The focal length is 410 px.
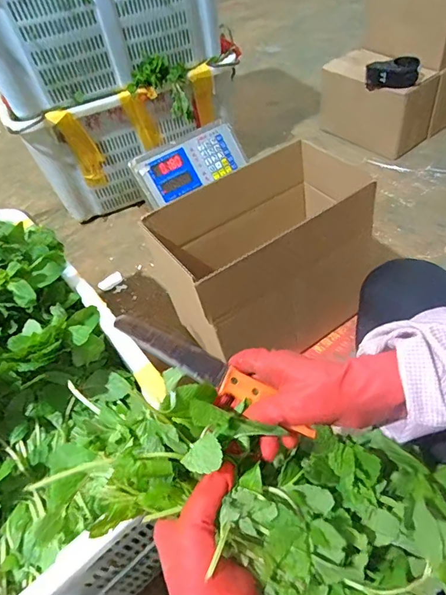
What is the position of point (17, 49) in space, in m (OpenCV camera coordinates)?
(-0.449, -0.546, 0.933)

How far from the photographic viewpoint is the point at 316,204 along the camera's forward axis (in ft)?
2.581

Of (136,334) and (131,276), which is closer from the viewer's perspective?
(136,334)

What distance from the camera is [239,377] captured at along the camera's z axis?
37.4 centimetres

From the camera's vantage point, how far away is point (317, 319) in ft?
2.662

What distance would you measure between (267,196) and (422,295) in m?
0.418

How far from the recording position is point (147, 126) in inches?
44.89

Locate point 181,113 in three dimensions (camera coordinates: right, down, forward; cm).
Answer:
(-10.9, -49.9, 112.1)

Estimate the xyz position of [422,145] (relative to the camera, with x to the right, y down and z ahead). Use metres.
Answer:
(0.652, -0.495, 1.293)

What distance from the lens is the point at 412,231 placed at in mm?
1096

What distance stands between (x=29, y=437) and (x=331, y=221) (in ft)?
1.729

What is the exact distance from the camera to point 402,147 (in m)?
1.283

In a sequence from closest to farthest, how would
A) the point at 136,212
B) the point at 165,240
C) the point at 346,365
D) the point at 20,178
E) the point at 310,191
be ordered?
the point at 346,365 → the point at 165,240 → the point at 310,191 → the point at 136,212 → the point at 20,178

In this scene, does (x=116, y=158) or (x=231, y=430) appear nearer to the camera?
(x=231, y=430)

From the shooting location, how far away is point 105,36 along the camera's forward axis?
37.95 inches

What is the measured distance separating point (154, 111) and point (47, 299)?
693 mm

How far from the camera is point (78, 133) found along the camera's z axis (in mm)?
1081

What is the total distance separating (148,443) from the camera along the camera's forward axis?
0.341m

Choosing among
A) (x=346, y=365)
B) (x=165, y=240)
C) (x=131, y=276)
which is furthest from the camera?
(x=131, y=276)

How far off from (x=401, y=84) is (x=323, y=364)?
1126 millimetres

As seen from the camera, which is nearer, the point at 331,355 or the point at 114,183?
the point at 331,355

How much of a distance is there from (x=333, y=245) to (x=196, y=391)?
0.431m

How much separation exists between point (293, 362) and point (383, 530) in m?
0.152
